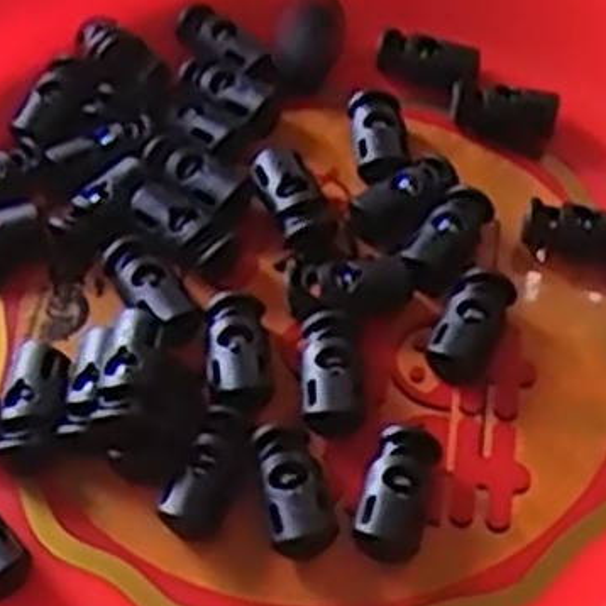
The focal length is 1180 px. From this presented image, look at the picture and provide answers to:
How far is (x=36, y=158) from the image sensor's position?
0.992 feet

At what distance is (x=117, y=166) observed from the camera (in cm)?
29.6

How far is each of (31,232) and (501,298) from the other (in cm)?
11.2

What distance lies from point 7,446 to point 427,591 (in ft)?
0.31

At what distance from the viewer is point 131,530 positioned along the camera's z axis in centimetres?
24.4

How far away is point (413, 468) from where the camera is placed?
243mm

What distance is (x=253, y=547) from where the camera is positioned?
0.784 feet

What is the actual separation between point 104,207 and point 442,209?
0.265 feet

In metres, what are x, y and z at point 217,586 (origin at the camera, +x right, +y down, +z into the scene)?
(-0.018, 0.058, 0.237)

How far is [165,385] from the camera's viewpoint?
25.1cm

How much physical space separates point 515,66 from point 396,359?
0.10 meters

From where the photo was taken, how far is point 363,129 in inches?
11.96

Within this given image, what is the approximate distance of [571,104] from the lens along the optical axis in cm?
31.5

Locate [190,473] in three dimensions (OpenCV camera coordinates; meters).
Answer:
(-0.023, 0.035, 0.241)

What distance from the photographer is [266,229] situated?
0.29 meters

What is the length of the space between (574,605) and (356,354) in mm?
72

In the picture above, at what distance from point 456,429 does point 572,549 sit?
0.04 meters

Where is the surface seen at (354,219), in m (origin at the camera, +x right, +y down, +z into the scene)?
(0.013, -0.020, 0.290)
